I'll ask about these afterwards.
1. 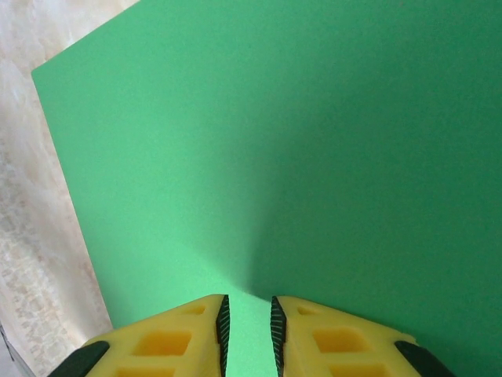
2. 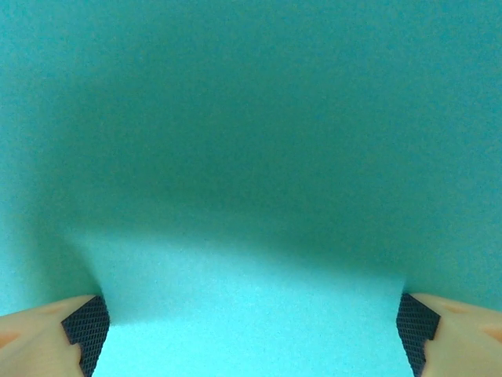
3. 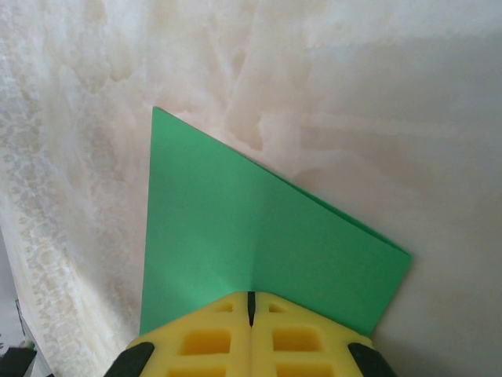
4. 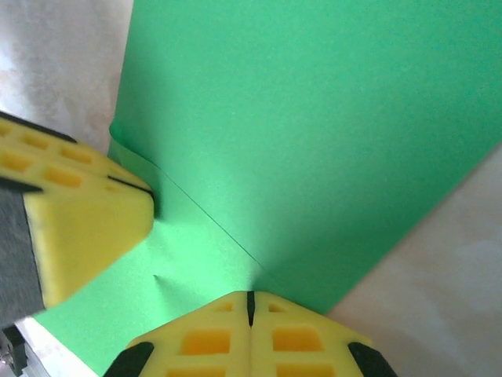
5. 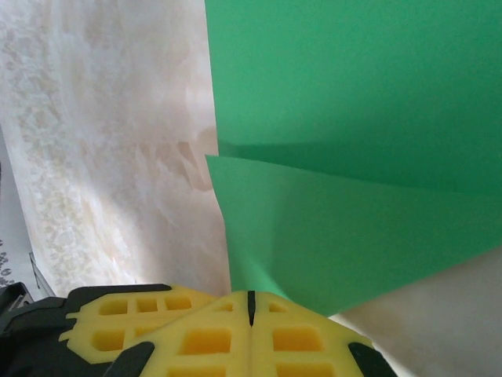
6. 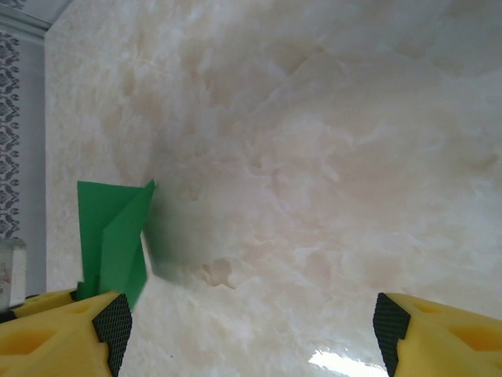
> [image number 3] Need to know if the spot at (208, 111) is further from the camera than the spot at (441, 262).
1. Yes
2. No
1. Yes
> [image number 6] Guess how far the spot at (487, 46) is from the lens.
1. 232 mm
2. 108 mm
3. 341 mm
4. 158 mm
4. 158 mm
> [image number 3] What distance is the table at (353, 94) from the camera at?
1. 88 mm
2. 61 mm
2. 61 mm
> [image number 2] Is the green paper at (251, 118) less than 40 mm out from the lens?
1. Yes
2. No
2. No
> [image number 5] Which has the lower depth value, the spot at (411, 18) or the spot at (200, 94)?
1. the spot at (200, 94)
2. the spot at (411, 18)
2. the spot at (411, 18)
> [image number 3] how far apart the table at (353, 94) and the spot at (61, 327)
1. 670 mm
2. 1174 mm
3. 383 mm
3. 383 mm
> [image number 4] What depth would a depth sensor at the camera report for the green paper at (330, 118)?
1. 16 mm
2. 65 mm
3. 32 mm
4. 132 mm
2. 65 mm
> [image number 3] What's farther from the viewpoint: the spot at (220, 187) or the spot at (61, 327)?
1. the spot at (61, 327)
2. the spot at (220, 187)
1. the spot at (61, 327)
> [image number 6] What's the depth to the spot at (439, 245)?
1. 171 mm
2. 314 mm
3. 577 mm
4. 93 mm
1. 171 mm
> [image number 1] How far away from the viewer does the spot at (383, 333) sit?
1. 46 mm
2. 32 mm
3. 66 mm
3. 66 mm
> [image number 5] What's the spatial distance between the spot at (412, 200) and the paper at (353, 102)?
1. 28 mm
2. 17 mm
1. 28 mm
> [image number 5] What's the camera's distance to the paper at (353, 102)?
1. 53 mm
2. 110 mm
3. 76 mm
3. 76 mm
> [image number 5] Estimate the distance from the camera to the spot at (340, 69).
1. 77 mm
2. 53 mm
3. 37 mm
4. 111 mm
1. 77 mm
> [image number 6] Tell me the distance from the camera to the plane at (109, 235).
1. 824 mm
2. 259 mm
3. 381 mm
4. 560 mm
2. 259 mm
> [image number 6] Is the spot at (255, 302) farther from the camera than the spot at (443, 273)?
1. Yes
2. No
1. Yes
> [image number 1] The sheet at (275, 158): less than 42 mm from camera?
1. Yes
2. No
2. No
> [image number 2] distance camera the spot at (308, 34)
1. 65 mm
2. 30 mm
1. 65 mm
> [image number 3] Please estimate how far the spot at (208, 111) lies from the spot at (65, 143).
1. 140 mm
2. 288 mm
1. 140 mm
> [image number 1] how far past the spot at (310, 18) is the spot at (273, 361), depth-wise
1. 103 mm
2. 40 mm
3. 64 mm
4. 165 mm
2. 40 mm
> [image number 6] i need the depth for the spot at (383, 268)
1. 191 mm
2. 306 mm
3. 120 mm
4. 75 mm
1. 191 mm
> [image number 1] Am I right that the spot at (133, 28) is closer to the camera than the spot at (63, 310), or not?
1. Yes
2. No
1. Yes
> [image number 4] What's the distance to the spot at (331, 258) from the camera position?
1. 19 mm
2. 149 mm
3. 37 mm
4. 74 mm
4. 74 mm
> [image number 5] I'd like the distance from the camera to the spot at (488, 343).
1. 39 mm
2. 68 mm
2. 68 mm
